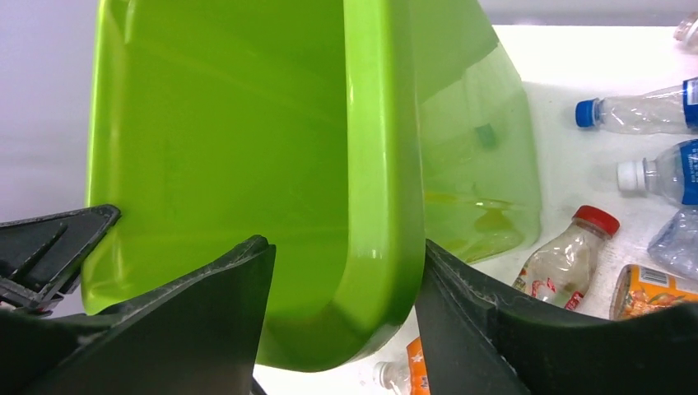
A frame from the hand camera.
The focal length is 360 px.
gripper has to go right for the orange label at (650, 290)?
yes

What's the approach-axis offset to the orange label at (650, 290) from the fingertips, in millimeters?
50

